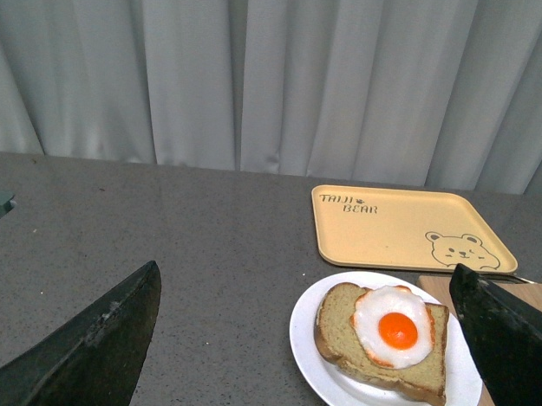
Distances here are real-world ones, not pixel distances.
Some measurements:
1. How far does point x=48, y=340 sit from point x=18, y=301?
0.455 metres.
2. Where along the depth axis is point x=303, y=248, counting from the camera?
0.543 metres.
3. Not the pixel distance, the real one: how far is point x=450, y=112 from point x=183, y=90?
0.520 metres.
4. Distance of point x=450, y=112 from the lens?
0.678 metres.
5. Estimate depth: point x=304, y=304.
0.411 metres.
